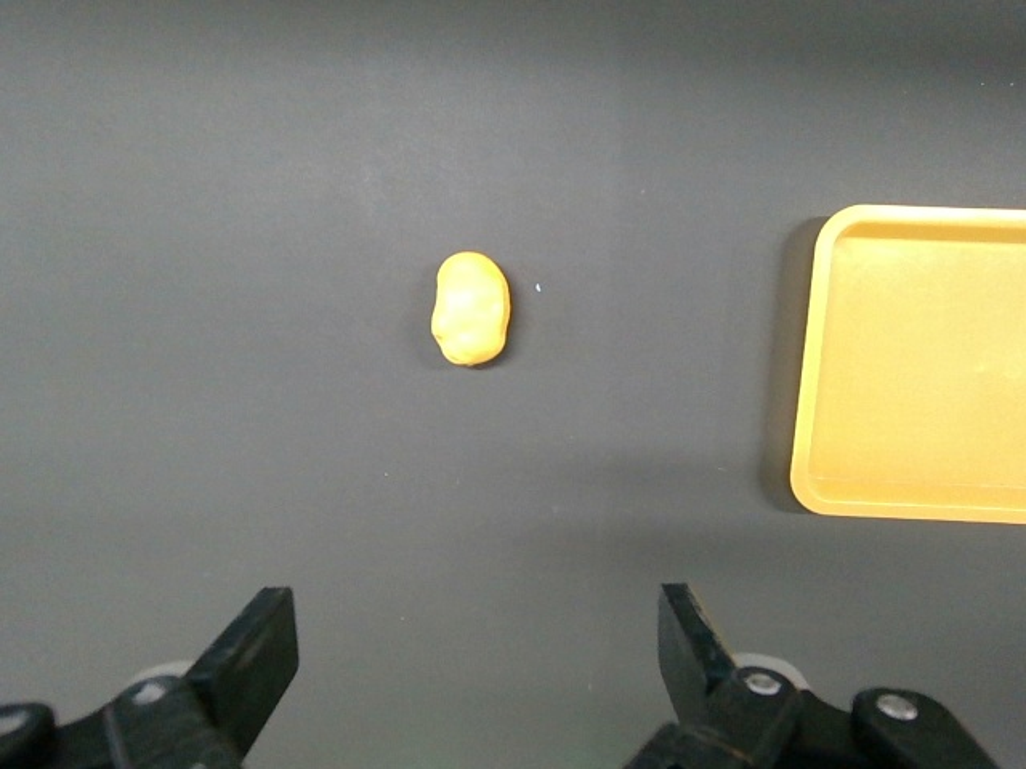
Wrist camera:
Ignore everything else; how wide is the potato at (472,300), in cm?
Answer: 6.2
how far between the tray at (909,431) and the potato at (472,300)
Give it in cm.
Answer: 40.5
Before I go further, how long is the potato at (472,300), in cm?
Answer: 9.4
